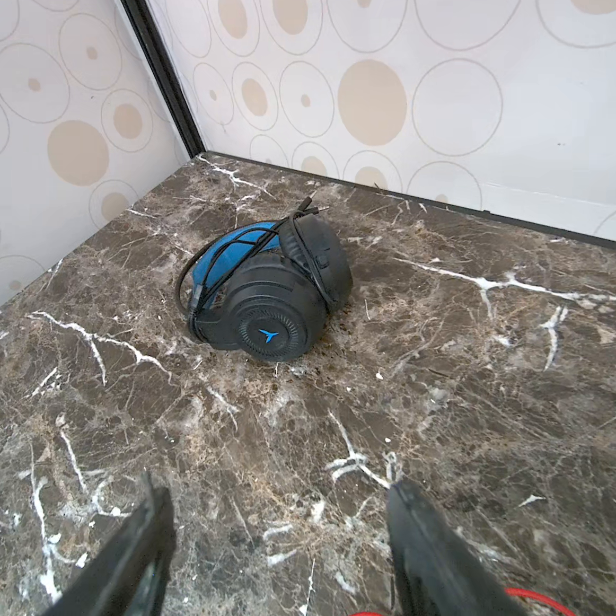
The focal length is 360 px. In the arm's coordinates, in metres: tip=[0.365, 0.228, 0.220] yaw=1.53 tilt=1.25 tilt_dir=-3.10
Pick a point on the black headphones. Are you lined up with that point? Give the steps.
Black headphones: at (274, 267)
Where the gripper would land if lowered vertically: (354, 601)
Error right in the picture ≈ -0.031 m
Error up in the picture ≈ 0.214 m
Picture right, in the arm's axes = (cos(yaw), sin(yaw)) = (cos(1.53), sin(1.53)) = (0.041, 0.999)
Picture up, in the arm's axes = (-sin(yaw), cos(yaw)) = (-0.999, 0.041)
Move = error right · picture right + error up · picture up = -0.031 · (0.041, 0.999) + 0.214 · (-0.999, 0.041) = (-0.215, -0.022) m
New position = tip + move = (0.365, 0.228) + (-0.215, -0.022) = (0.150, 0.206) m
Length of the move = √((-0.215)² + (-0.022)²) = 0.216 m
Lined up (within 0.02 m)? 0.216 ≥ 0.02, so no
